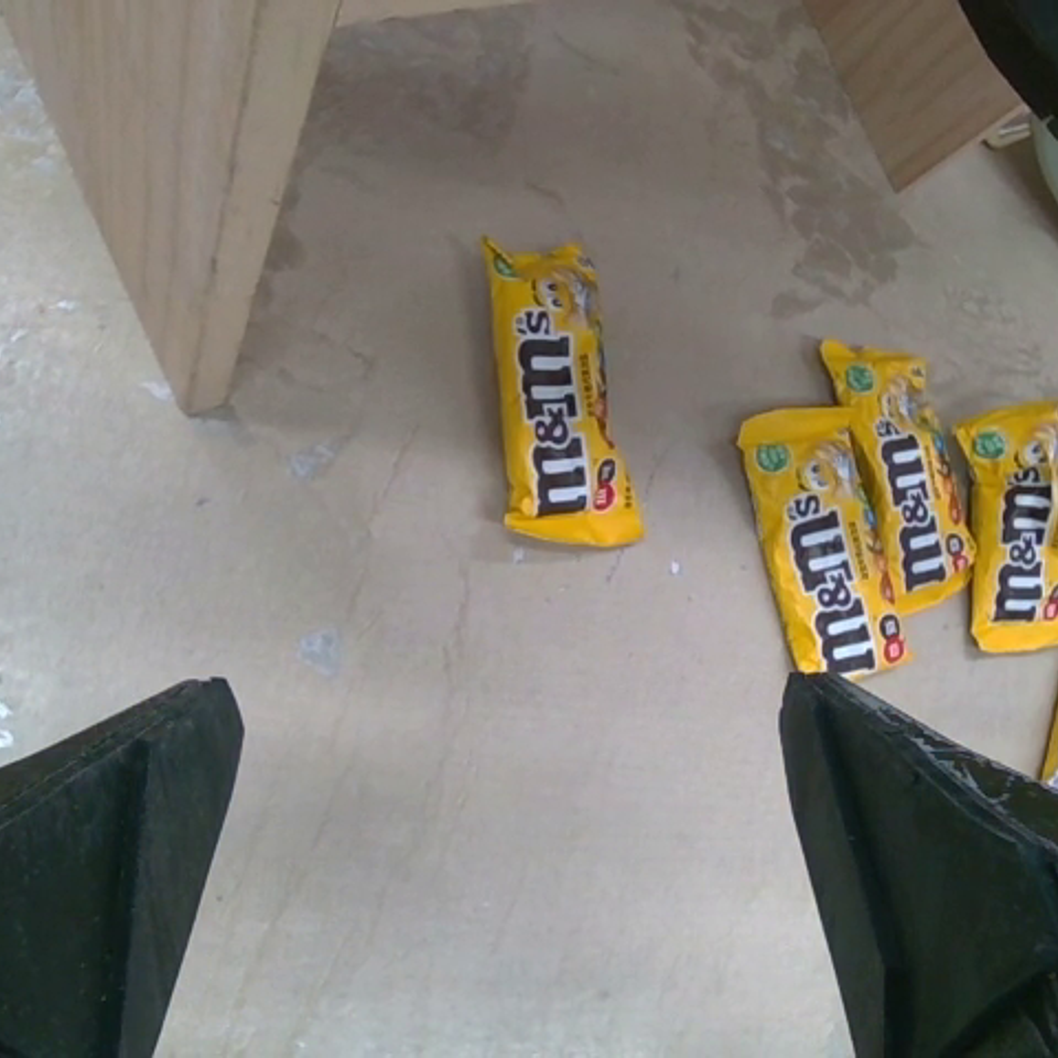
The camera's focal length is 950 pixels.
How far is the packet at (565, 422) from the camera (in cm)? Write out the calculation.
True size ≈ 11.7 cm
Opposite edges: (553, 251), (575, 544)
Size in pixels = √((575 − 553)² + (544 − 251)²) = 294 px
Distance from the camera = focal length × true size / size in pixels = 950 × 11.7 / 294 = 37.8 cm
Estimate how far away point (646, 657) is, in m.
0.387
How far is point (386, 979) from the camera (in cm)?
32.2
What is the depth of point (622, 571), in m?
0.390
